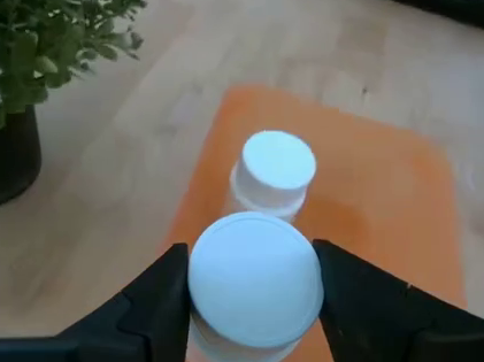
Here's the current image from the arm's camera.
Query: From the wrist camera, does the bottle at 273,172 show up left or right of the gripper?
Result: Right
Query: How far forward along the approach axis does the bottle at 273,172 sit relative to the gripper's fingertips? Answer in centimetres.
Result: Around 8.0 centimetres
